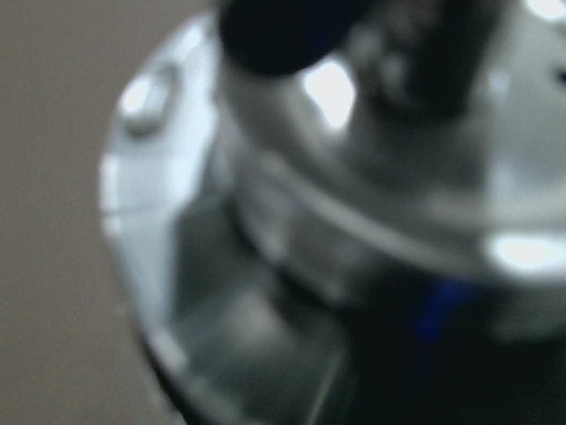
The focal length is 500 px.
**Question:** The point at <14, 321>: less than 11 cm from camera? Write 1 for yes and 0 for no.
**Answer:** 0

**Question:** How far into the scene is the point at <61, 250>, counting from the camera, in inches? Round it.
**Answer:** The depth is 9 in.

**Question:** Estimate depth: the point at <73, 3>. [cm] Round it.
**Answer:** 32 cm.

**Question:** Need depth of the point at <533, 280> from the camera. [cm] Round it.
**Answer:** Roughly 21 cm.

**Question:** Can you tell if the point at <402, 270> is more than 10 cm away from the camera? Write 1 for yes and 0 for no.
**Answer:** 1

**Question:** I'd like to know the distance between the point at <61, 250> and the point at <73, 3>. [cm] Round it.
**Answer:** That's roughly 19 cm.

